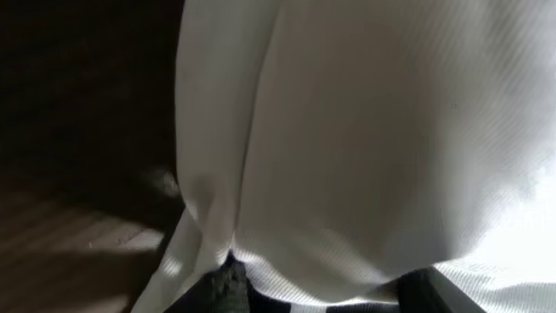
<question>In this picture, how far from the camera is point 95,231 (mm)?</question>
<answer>83</answer>
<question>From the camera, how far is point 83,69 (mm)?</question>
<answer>68</answer>
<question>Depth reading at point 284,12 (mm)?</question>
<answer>72</answer>
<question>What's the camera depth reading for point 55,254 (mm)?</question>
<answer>82</answer>
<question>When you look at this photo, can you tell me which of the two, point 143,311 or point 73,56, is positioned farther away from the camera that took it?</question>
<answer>point 143,311</answer>
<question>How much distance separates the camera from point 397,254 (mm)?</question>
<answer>89</answer>
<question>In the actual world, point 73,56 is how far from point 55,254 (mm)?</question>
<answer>39</answer>
